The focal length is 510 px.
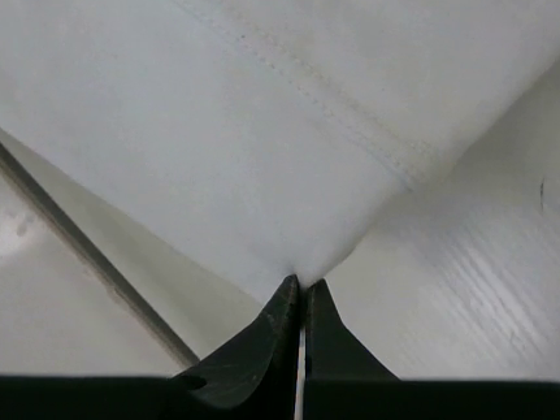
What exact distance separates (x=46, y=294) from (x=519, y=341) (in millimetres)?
328

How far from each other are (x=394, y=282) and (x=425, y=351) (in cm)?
4.5

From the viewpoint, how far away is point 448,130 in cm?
15.0

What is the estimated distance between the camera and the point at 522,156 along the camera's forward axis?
0.206m

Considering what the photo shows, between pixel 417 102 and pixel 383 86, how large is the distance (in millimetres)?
11

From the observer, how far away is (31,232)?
36.7 centimetres

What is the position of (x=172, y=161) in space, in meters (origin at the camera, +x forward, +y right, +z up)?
(0.179, -0.036, 0.016)

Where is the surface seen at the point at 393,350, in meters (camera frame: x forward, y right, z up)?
(0.279, 0.063, -0.078)

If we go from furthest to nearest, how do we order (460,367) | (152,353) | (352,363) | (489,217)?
(152,353)
(460,367)
(489,217)
(352,363)

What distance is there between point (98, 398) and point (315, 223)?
119 mm

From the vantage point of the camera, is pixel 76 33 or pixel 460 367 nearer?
pixel 76 33

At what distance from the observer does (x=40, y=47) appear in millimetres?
194

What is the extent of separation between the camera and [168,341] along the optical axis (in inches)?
13.90

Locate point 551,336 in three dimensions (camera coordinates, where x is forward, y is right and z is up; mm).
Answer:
(233, 131, -61)

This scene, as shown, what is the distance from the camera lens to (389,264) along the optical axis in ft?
0.843

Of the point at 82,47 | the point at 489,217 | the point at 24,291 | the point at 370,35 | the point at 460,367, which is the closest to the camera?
the point at 370,35

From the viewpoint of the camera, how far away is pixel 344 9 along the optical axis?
0.541ft

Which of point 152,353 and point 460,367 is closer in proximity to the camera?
point 460,367

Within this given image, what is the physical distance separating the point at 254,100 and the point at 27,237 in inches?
10.62

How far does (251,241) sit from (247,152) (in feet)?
0.093

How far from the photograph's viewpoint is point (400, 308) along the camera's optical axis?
0.869 ft

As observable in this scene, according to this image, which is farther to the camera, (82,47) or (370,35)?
(82,47)

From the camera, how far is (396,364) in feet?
0.924
